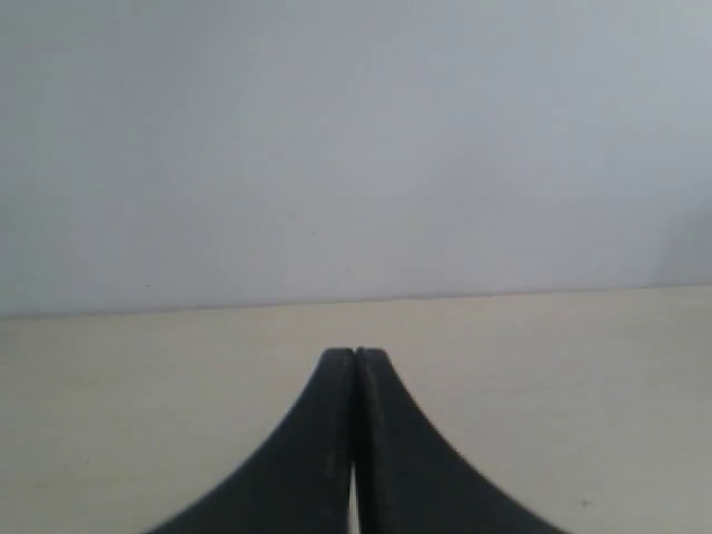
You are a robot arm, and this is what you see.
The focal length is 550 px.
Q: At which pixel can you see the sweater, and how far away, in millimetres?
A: No sweater in view, so I can't say.
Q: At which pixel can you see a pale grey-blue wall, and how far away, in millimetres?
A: column 356, row 145, 670 mm
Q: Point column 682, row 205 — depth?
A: It's about 858 mm away.
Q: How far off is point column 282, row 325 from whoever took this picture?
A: Somewhere near 663 mm.
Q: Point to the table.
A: column 134, row 391
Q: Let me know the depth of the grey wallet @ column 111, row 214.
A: I don't see any grey wallet in this image.
